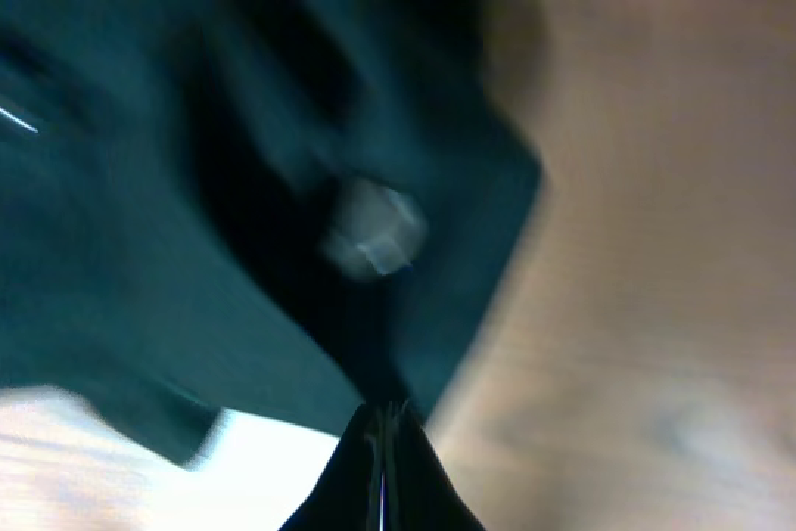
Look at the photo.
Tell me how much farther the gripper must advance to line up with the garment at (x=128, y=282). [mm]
about 119 millimetres
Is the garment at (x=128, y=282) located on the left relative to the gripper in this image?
yep
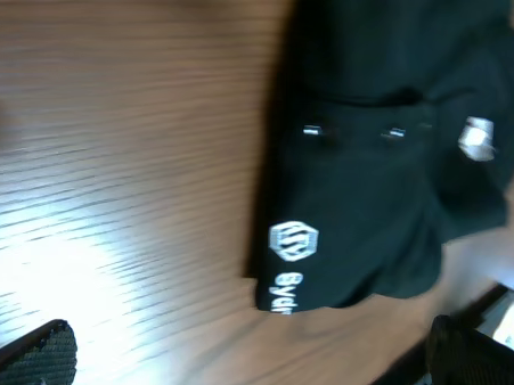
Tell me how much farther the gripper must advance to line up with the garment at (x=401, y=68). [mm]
about 118 millimetres
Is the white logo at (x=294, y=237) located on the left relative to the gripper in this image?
nope
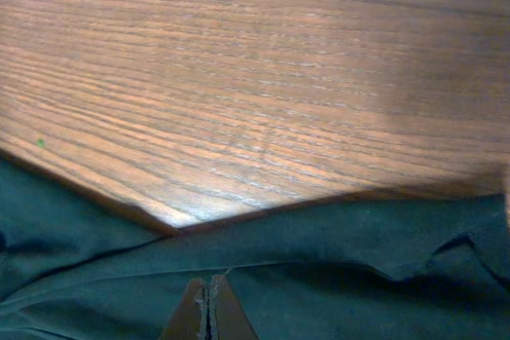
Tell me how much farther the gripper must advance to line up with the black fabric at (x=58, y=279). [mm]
about 144 millimetres
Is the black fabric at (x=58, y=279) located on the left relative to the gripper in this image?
yep
